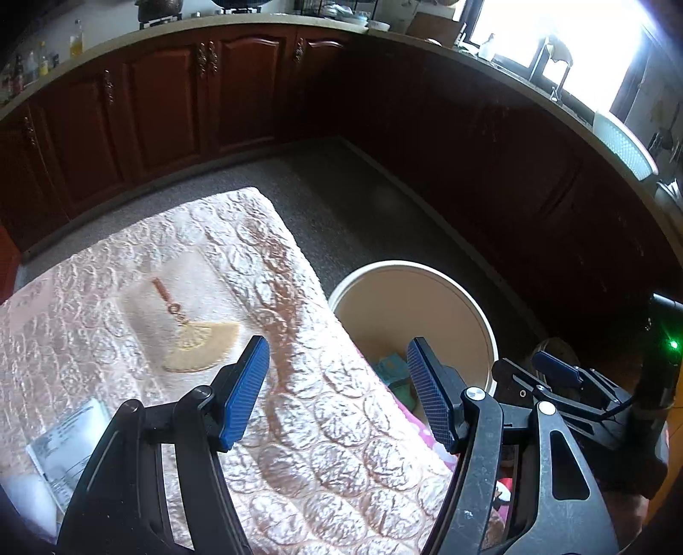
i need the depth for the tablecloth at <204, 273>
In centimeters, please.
21.2
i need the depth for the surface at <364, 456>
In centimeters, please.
14.0
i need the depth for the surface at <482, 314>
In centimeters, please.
35.4
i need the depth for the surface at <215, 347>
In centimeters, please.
17.9
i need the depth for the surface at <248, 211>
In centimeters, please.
26.0
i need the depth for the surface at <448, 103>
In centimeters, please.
78.0
